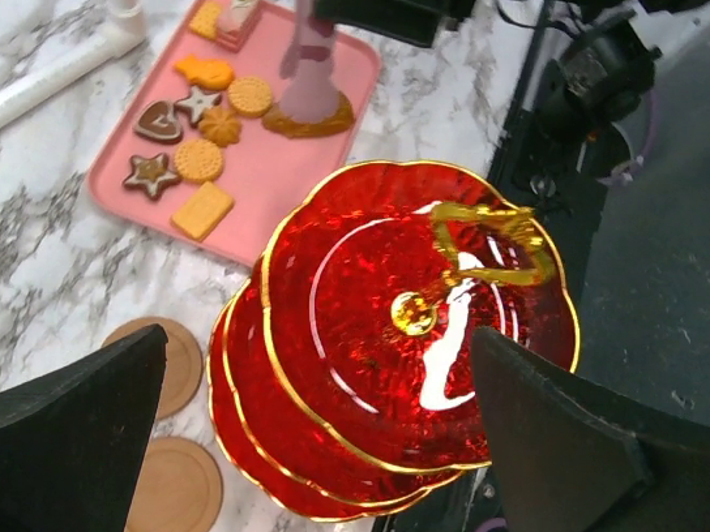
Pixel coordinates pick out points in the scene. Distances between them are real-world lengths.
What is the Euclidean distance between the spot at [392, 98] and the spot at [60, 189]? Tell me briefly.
Around 14 inches.
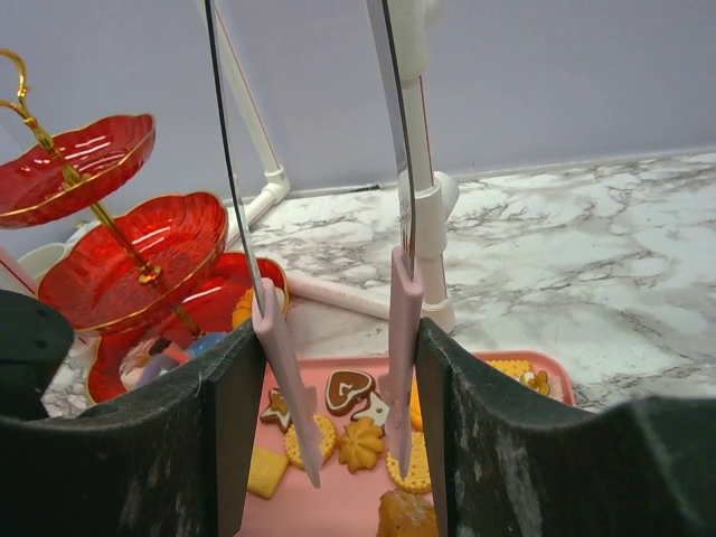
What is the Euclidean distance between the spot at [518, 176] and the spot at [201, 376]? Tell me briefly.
Around 24 inches.
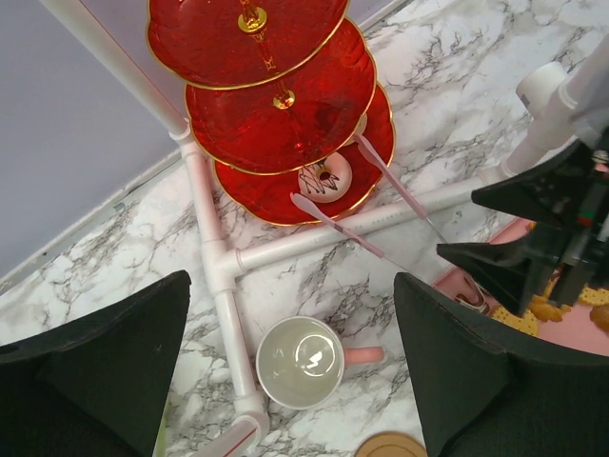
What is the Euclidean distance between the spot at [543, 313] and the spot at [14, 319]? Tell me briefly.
Around 27 inches.
